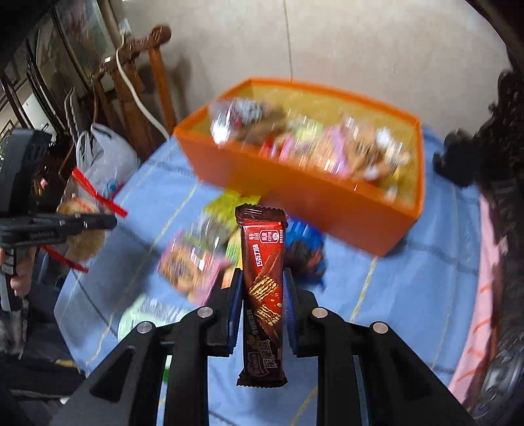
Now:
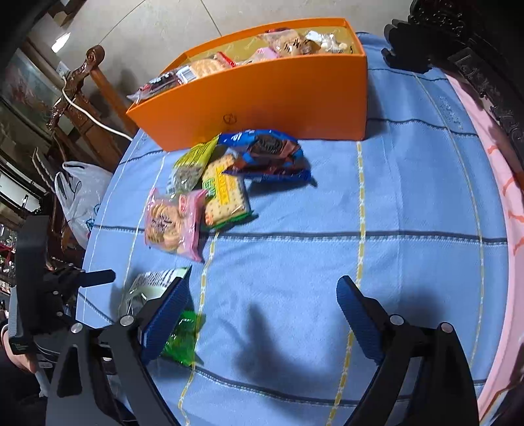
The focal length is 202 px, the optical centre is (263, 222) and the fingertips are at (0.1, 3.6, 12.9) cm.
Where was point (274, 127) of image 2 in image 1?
[311, 219]
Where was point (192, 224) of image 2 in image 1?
[209, 285]
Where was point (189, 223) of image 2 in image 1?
[207, 282]
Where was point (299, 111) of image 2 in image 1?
[339, 217]
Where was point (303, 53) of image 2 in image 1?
[367, 170]
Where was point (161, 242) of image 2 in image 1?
[174, 284]
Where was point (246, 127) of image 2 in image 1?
[285, 206]
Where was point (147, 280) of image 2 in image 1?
[152, 310]
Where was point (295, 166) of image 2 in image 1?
[316, 274]
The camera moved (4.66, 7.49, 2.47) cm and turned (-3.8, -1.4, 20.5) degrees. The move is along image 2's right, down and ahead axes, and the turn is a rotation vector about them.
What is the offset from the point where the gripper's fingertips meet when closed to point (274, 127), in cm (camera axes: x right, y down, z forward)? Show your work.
In image 1: (311, 219)
Lens distortion: too large to triangulate
Estimated depth ≈ 23.2 cm
Right of the camera ≈ 1.4 cm
Down from the camera ≈ -11.8 cm
From the fingertips = (right, down, depth) − fingertips = (1.4, -11.8, 23.2) − (0.1, 3.6, 12.9) = (1.3, -15.4, 10.3) cm
Between the fingers? no
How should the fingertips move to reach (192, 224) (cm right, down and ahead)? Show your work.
In image 1: (209, 285)
Lens distortion: too large to triangulate
Estimated depth ≈ 21.4 cm
Right of the camera ≈ -7.9 cm
Down from the camera ≈ 0.3 cm
From the fingertips = (right, down, depth) − fingertips = (-7.9, 0.3, 21.4) − (0.1, 3.6, 12.9) = (-8.0, -3.3, 8.5) cm
Between the fingers? no
